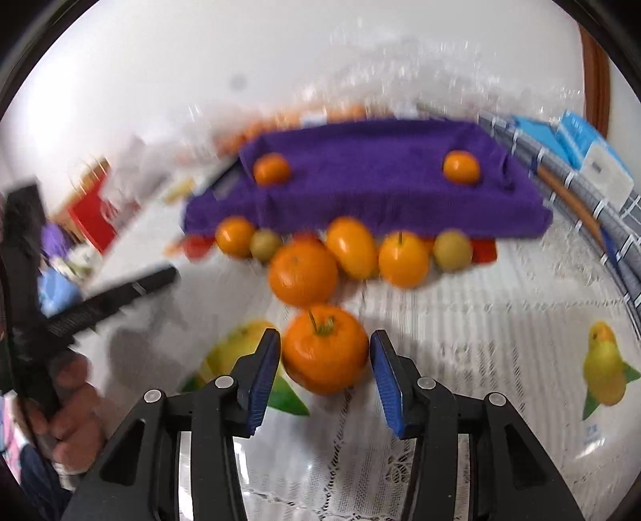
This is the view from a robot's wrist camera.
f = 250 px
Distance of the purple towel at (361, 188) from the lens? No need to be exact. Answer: 17 centimetres
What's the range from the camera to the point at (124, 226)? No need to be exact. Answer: 57 centimetres
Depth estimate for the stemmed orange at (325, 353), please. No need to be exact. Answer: 10 centimetres
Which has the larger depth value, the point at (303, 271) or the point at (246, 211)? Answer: the point at (246, 211)
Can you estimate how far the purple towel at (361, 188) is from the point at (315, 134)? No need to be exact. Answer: 21 centimetres
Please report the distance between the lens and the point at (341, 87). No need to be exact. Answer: 37 centimetres
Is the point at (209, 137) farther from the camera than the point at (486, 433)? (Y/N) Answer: Y
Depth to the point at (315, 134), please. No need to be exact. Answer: 32 centimetres
